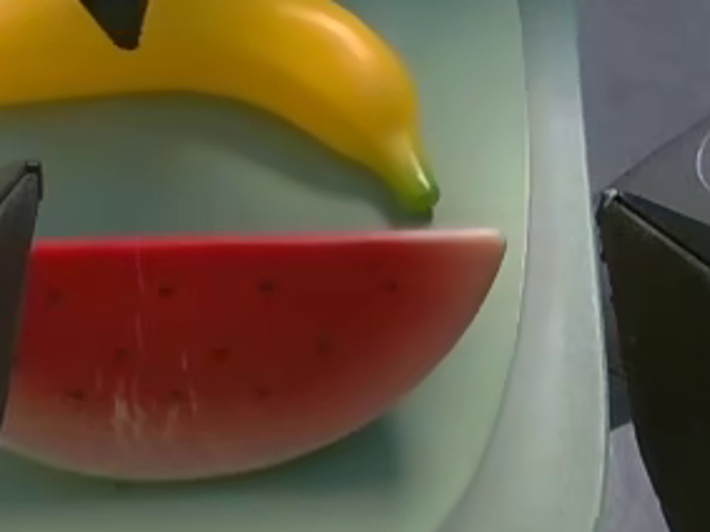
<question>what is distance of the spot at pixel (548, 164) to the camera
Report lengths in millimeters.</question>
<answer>around 266 mm</answer>
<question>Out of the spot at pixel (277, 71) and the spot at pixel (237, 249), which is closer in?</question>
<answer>the spot at pixel (237, 249)</answer>
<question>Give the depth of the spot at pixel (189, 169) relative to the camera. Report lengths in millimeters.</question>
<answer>around 266 mm</answer>
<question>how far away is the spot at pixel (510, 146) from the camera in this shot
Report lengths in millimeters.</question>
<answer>around 269 mm</answer>
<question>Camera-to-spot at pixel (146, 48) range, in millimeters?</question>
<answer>around 270 mm</answer>
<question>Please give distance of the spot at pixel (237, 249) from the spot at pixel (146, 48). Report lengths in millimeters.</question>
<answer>around 114 mm</answer>
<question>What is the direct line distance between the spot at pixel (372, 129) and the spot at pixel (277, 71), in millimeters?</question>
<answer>around 31 mm</answer>
